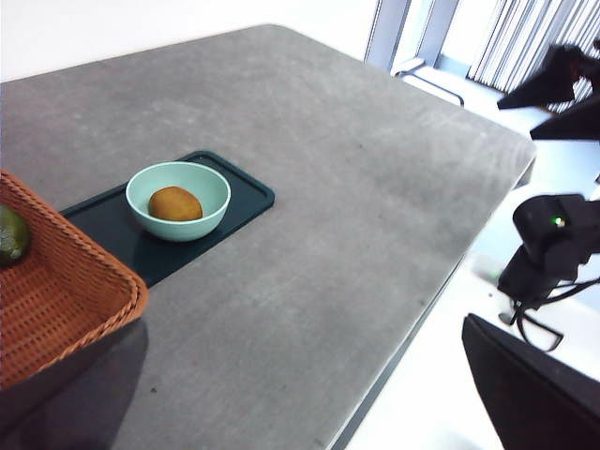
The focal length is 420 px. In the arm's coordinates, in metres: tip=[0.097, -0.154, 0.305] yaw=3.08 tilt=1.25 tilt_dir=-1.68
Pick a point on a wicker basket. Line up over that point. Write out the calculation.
Wicker basket: at (69, 294)
Spot straight below the gripper: below the image
Offset right in the image ≈ -0.211 m
Offset up in the image ≈ 0.220 m
Image right, in the arm's axes = (cos(yaw), sin(yaw)) = (cos(3.08), sin(3.08)) = (-0.998, 0.062)
Image up, in the arm's axes = (-sin(yaw), cos(yaw)) = (-0.062, -0.998)
Move = offset right * image right + offset up * image up = -0.211 * (-0.998, 0.062) + 0.220 * (-0.062, -0.998) = (0.197, -0.233) m
Target = tip + move = (0.097, -0.154) + (0.197, -0.233) = (0.294, -0.387) m
Distance to move = sqrt(0.197^2 + (-0.233)^2) = 0.305 m
Already lined up (within 0.02 m)? 0.305 >= 0.02, so no
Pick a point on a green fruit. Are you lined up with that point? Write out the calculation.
Green fruit: at (15, 236)
Spot straight below the gripper: below the image
Offset right in the image ≈ -0.267 m
Offset up in the image ≈ 0.251 m
Image right, in the arm's axes = (cos(yaw), sin(yaw)) = (cos(3.08), sin(3.08)) = (-0.998, 0.062)
Image up, in the arm's axes = (-sin(yaw), cos(yaw)) = (-0.062, -0.998)
Move = offset right * image right + offset up * image up = -0.267 * (-0.998, 0.062) + 0.251 * (-0.062, -0.998) = (0.251, -0.267) m
Target = tip + move = (0.097, -0.154) + (0.251, -0.267) = (0.348, -0.421) m
Distance to move = sqrt(0.251^2 + (-0.267)^2) = 0.366 m
Lined up (within 0.02 m)? 0.366 >= 0.02, so no
